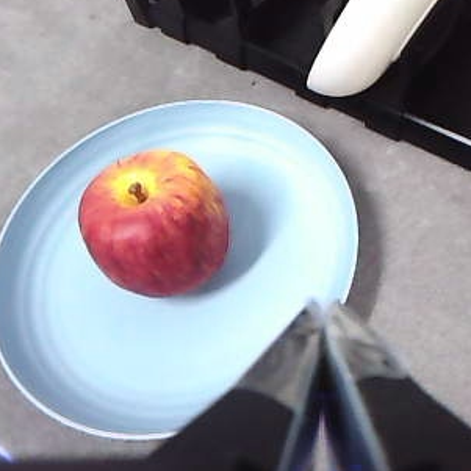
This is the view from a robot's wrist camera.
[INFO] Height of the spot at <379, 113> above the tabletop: 0.6 inches
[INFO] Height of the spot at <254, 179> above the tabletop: 0.0 inches
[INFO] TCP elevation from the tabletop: 8.6 inches
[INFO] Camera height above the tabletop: 13.5 inches
